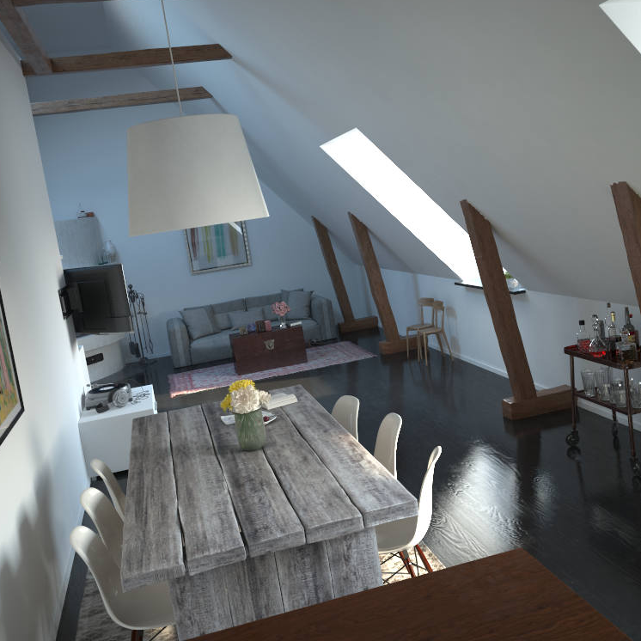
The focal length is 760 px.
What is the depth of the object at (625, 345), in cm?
484.0
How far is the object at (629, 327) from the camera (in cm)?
501.2
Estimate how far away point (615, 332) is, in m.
5.017
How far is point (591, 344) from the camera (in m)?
5.228
